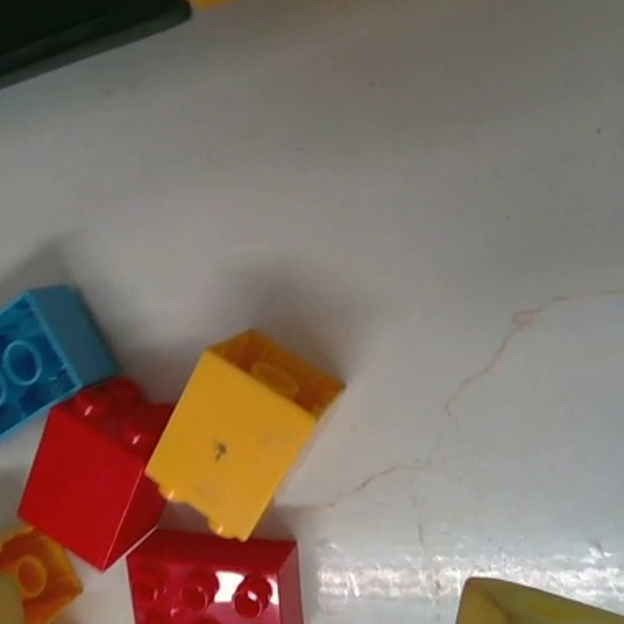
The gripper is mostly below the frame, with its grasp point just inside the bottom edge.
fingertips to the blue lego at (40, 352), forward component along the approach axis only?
98 millimeters.
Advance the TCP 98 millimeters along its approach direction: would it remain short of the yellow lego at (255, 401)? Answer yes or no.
No.
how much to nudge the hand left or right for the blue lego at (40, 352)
Left: 57 millimeters.
